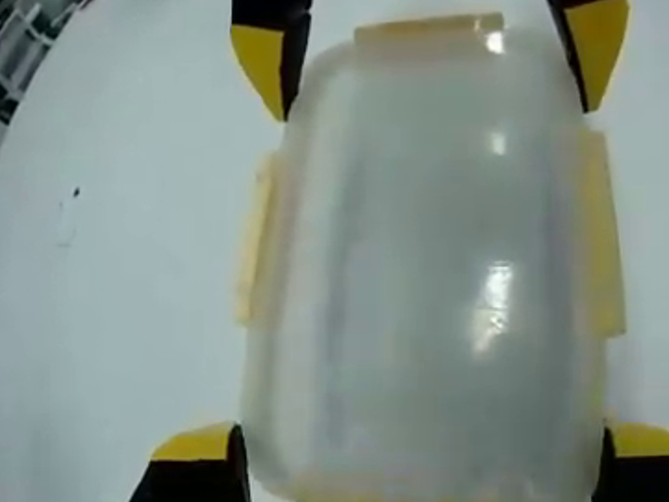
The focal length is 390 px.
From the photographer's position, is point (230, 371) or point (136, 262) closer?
point (230, 371)

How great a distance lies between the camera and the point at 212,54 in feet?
1.031

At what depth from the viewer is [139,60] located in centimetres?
38.1

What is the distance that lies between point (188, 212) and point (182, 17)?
0.280 metres

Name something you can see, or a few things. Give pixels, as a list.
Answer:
- clear plastic food container [429,301]
- yellow latches [256,236]

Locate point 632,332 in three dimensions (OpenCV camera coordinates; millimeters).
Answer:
(129, 37, 134)

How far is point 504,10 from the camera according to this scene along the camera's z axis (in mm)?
211

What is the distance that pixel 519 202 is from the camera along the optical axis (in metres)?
0.146

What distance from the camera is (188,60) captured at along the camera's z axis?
1.081ft

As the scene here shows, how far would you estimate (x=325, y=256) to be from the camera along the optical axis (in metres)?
0.171

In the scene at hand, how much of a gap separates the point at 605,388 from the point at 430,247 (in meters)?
0.100

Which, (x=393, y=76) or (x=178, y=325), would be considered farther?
(x=178, y=325)

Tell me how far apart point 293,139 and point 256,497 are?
18.7cm

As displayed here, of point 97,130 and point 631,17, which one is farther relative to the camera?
point 97,130

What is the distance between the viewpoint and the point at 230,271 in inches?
8.97

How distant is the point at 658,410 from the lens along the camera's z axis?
11.8 cm

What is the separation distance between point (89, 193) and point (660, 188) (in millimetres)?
446

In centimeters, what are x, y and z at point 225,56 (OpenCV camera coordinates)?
(-10.2, -16.5, 30.4)
